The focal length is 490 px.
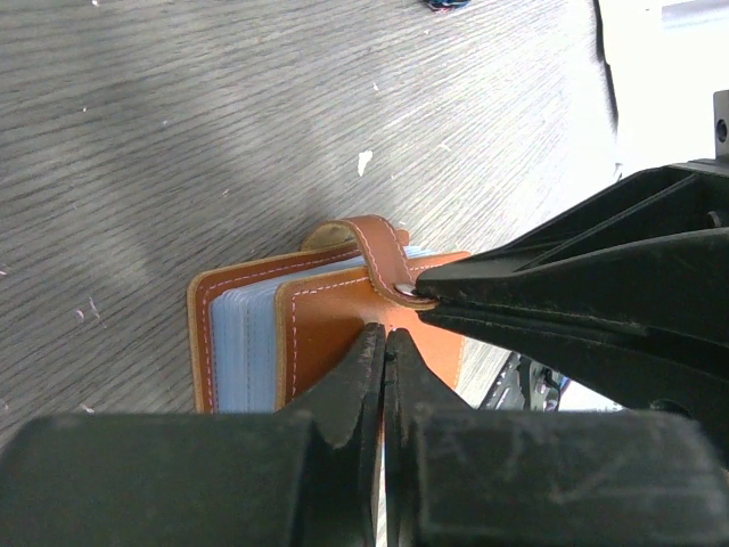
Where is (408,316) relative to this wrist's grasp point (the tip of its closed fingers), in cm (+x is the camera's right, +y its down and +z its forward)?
(1.0, -0.5, 1.0)

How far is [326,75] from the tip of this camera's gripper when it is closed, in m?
0.084

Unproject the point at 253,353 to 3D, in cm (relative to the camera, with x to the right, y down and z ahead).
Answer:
(-2.7, 2.0, 12.2)

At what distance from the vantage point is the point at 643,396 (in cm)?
9.6

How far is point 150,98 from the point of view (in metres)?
0.112

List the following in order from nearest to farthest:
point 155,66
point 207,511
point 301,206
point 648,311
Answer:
point 207,511, point 648,311, point 155,66, point 301,206

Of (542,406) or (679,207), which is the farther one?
(542,406)

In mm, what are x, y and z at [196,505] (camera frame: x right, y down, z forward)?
(-10, 14, 30)

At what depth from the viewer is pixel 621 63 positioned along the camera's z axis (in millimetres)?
465

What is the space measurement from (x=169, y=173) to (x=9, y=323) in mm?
45

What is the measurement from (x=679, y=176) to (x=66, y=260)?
0.145 m

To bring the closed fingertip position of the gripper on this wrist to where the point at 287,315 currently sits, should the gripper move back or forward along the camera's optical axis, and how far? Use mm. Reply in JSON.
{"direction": "back", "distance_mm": 34}

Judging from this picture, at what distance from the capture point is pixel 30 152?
0.095 meters

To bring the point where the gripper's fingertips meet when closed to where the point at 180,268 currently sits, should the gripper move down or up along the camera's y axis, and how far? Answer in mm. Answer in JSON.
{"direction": "up", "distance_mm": 20}

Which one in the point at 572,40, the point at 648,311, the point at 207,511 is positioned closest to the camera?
the point at 207,511

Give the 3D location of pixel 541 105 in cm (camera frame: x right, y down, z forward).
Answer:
(12.3, -11.6, 33.4)

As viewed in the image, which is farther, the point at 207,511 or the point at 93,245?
the point at 93,245

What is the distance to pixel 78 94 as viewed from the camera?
3.95 inches

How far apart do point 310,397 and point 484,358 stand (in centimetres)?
24.4

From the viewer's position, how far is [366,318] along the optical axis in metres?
0.142

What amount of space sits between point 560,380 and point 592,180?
8.29 inches

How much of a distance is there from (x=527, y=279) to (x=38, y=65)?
109 mm

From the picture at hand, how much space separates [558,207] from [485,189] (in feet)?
0.533

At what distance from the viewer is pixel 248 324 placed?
0.121 m

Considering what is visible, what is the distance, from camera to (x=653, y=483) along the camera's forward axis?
0.030 metres

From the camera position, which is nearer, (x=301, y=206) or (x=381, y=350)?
(x=381, y=350)

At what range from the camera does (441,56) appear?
21.4cm
